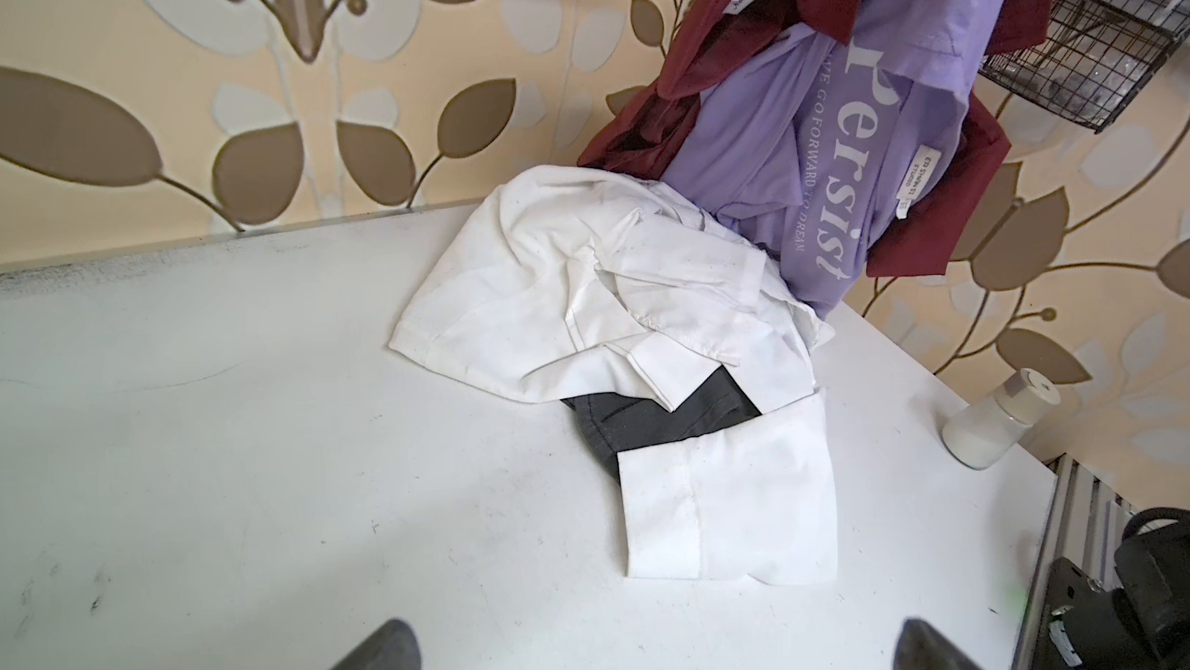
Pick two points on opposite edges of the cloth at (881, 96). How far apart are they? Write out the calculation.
Physical size ≈ 17.2 cm
Opposite edges: (795, 26), (952, 155)
Size in the image = √((952 - 795)² + (155 - 26)²) = 203 px
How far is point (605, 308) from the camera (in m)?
0.46
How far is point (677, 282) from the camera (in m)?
0.48
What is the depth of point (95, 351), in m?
0.33
